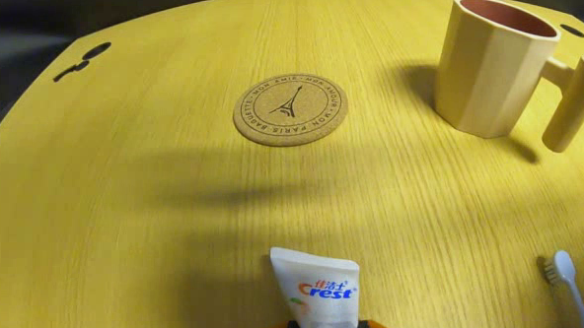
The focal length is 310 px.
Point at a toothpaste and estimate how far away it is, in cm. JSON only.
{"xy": [317, 279], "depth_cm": 13.0}
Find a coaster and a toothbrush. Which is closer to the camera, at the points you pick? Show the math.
Coaster: pixel (290, 109), depth ~ 23.2 cm
Toothbrush: pixel (557, 267), depth ~ 14.7 cm
Depths: 14.7 < 23.2
Closer: toothbrush
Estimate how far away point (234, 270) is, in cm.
16.0
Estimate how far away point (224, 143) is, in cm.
21.4
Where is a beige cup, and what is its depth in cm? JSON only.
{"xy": [496, 60], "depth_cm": 15.7}
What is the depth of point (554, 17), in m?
0.41
